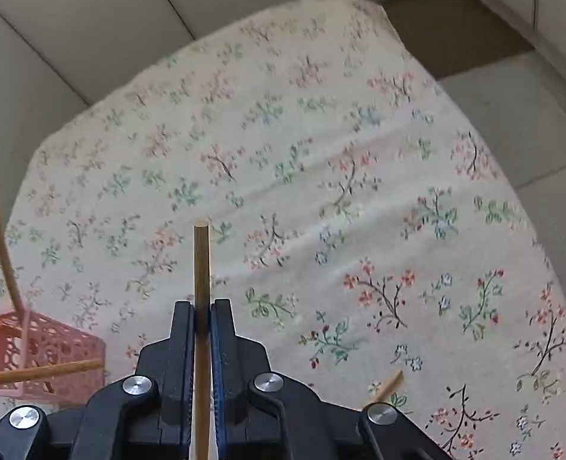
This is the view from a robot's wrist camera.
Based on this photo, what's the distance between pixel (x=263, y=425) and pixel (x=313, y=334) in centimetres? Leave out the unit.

20

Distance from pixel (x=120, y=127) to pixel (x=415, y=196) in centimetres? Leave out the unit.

40

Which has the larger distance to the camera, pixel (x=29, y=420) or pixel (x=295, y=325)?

pixel (x=295, y=325)

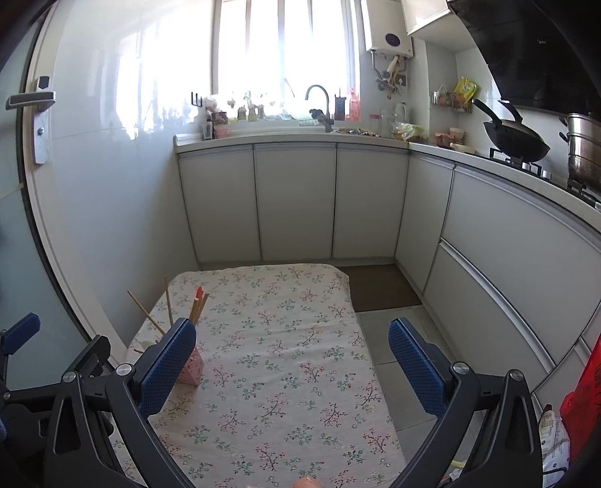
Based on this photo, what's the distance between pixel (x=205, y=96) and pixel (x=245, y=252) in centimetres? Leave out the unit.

116

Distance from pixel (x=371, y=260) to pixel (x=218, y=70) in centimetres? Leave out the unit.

180

